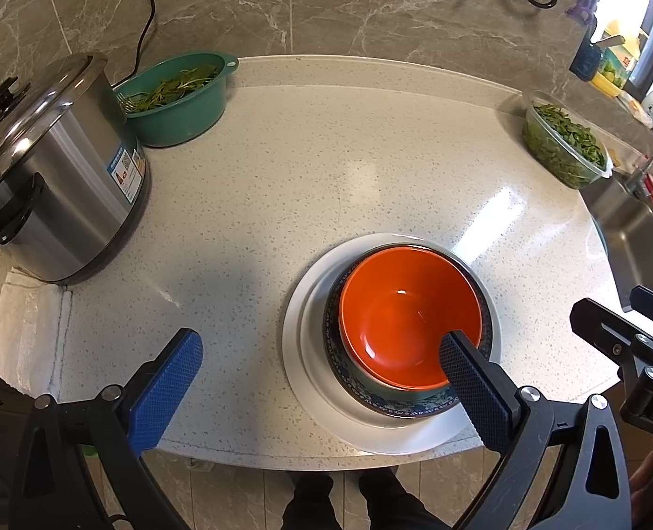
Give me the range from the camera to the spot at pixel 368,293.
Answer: In camera coordinates, the spot at pixel 368,293 has a depth of 0.233 meters.
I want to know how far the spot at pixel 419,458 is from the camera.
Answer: In camera coordinates, the spot at pixel 419,458 has a depth of 0.202 meters.
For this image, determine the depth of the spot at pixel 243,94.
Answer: Looking through the camera, the spot at pixel 243,94 is about 0.403 meters away.
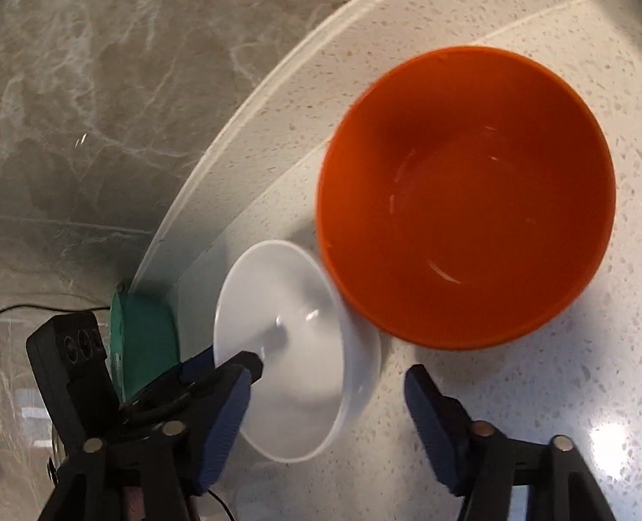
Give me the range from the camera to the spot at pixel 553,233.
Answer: In camera coordinates, the spot at pixel 553,233 has a depth of 0.097 meters.
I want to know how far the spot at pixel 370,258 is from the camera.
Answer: In camera coordinates, the spot at pixel 370,258 has a depth of 0.134 meters.
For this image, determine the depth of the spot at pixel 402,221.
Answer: Looking through the camera, the spot at pixel 402,221 is about 0.150 meters away.
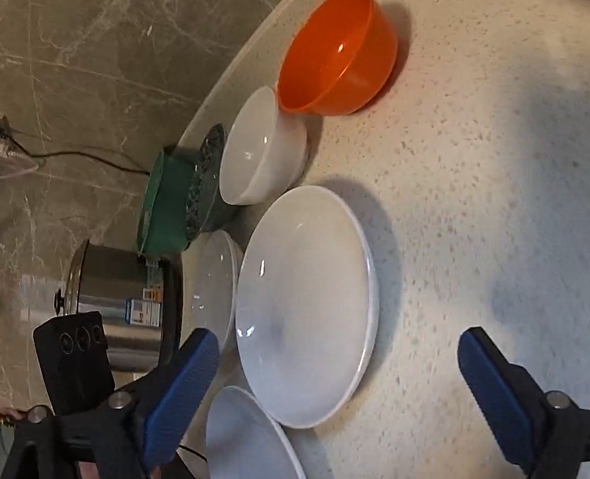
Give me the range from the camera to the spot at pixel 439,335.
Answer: In camera coordinates, the spot at pixel 439,335 has a depth of 0.156 meters.
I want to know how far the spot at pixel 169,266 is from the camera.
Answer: In camera coordinates, the spot at pixel 169,266 has a depth of 0.633 meters.
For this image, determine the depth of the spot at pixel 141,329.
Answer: Looking through the camera, the spot at pixel 141,329 is about 0.541 meters away.
